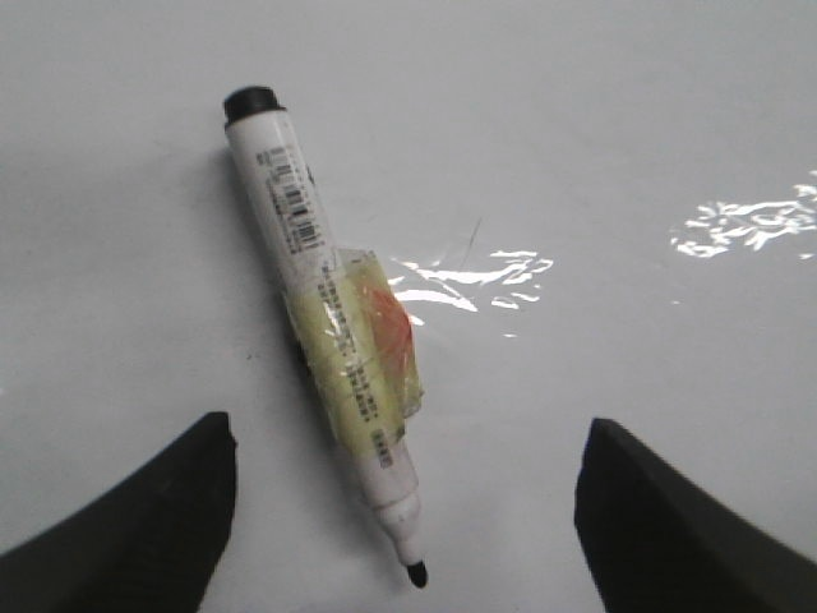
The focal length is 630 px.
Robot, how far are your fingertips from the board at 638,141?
Around 13.0cm.
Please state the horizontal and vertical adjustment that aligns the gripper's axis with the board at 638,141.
7.2cm right and 4.4cm up.
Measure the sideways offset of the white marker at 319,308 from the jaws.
2.1cm left.
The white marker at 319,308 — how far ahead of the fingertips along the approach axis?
Around 4.5cm.
